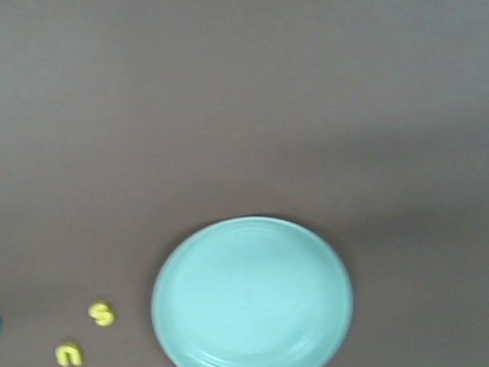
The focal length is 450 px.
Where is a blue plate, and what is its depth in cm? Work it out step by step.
Location: (252, 299)
Edge pixels: (152, 304), (351, 304)
Span in pixels = 351 − 152 = 199 px
Physical span ≈ 20.0 cm
Distance = focal length × physical span ÷ span in pixels = 450 × 20.0 ÷ 199 = 45.2 cm
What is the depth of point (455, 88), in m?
0.402
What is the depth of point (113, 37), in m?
0.397
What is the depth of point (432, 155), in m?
0.421
